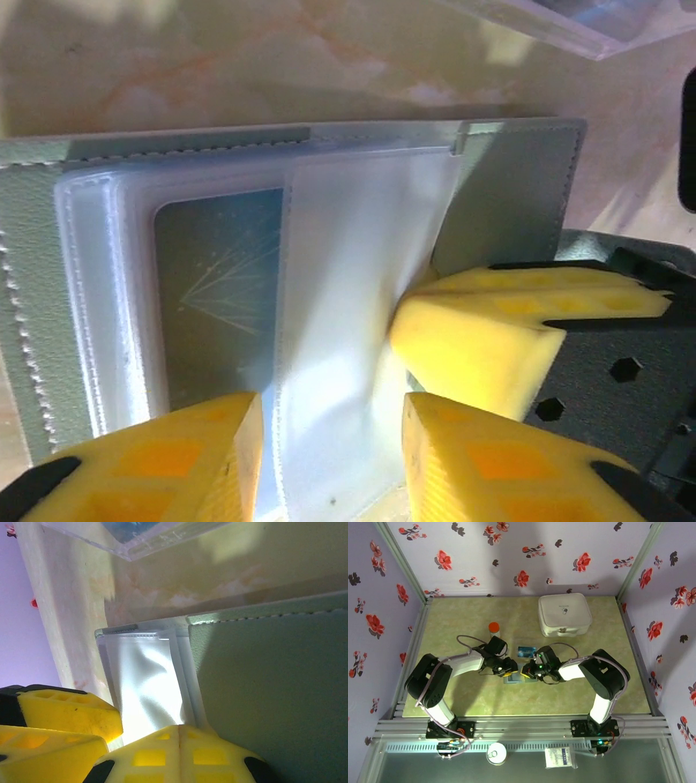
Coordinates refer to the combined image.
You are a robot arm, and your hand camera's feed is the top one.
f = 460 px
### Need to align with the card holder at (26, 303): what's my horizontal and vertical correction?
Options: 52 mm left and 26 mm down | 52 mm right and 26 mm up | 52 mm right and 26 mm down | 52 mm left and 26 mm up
52 mm left and 26 mm up

